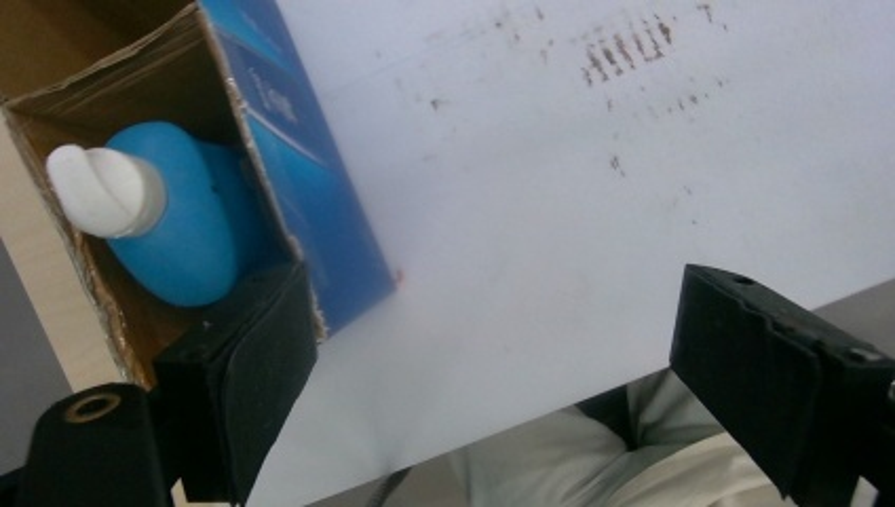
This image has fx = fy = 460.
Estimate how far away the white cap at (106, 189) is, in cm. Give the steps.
True size ≈ 3.3 cm
Endpoints: (106, 148), (106, 237)
Apparent size = 237 - 148 = 89 px
Depth = focal length * true size / apparent size = 460 * 3.3 / 89 = 17.1 cm
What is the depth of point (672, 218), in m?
0.348
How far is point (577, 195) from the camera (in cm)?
35.1
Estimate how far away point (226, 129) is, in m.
0.314
